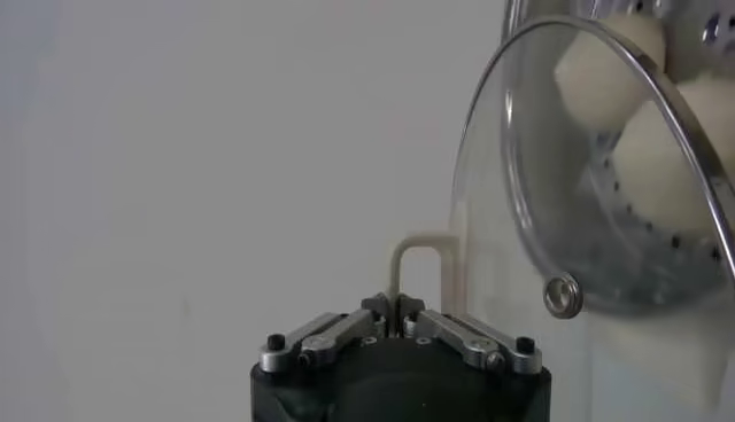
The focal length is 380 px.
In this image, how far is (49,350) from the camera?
1.803 feet

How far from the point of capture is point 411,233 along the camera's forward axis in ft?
1.838

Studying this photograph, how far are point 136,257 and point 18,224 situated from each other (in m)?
0.171

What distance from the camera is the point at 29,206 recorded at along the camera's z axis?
0.539 meters

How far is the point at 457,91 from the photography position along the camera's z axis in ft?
1.835

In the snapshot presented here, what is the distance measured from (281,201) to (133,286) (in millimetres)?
251

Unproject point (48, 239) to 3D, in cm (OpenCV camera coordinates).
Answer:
(-46.6, 3.8, 54.3)

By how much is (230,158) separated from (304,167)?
0.110m

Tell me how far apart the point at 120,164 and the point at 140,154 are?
0.033 metres

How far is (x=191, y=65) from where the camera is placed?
0.546 meters

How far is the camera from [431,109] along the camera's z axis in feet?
1.833

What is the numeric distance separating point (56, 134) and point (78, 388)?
14.70 inches

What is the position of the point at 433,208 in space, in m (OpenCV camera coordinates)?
(0.095, -0.007, 0.560)

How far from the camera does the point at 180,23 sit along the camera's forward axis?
1.784ft

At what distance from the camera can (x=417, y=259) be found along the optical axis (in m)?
0.562

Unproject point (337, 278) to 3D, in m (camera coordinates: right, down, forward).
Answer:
(-0.048, 0.097, 0.559)

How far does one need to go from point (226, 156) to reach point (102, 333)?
0.319 metres

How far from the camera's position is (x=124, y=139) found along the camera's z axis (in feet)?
1.783
